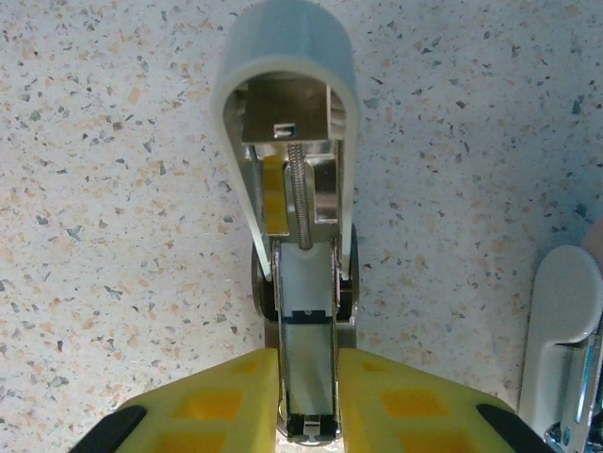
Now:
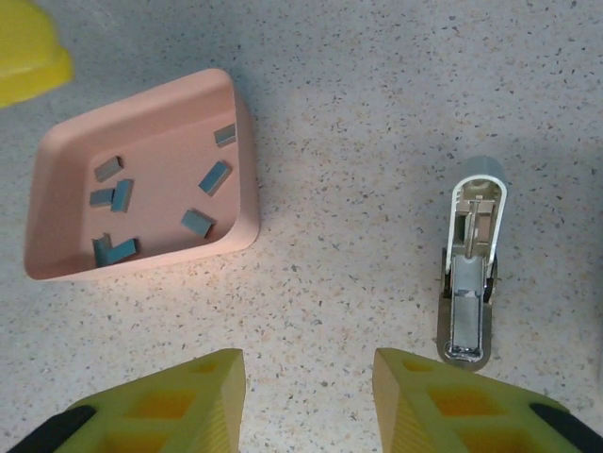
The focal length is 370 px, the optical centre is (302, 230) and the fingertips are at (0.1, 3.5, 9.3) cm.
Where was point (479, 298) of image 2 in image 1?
[330, 322]
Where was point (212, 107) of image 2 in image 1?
out of view
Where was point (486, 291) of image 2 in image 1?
[342, 303]
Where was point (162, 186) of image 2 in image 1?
out of view
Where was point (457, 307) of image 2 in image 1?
[292, 344]
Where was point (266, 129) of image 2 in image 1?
out of view
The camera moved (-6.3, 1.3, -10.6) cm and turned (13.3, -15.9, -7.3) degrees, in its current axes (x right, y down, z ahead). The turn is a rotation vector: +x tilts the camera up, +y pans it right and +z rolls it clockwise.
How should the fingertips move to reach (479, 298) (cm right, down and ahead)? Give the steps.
Match in image 1: (330, 322)
Lens distortion: small
Without the rotation = (330, 322) rotated by (-13.3, 15.9, 7.3) degrees = (426, 441)
Shift in y = 441 - 298 = 143 px
Pixels from centre = 441 - 230 = 211 px
Depth = (focal length · move down - pixels from centre · move ahead) / shift = (370 · 1.3 - 211 · (-10.6)) / 143 = (481 - (-2236.6)) / 143 = 2717.6 / 143 = 19.0 cm
Right of the camera = (x - centre x) · depth / focal length = (479 - 302) · 19.0 / 370 = 9.1 cm
Down from the camera = (y - centre y) · depth / focal length = (298 - 230) · 19.0 / 370 = 3.5 cm
From the fingertips = (right, down, depth) - fingertips = (9.1, 3.5, 19.0) - (0.1, 3.5, 9.3) = (9.0, 0.0, 9.7) cm
Is that point where the fingertips would close? no
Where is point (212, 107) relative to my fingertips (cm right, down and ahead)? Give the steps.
Match in image 1: out of view, so can't triangulate
Depth ≈ 29.0 cm
Right of the camera = (x - centre x) · depth / focal length = (212 - 302) · 29.0 / 370 = -7.1 cm
Down from the camera = (y - centre y) · depth / focal length = (107 - 230) · 29.0 / 370 = -9.6 cm
From the fingertips = (right, down, depth) - fingertips = (-7.1, -9.6, 29.0) - (0.1, 3.5, 9.3) = (-7.2, -13.1, 19.7) cm
Is that point where the fingertips would close? no
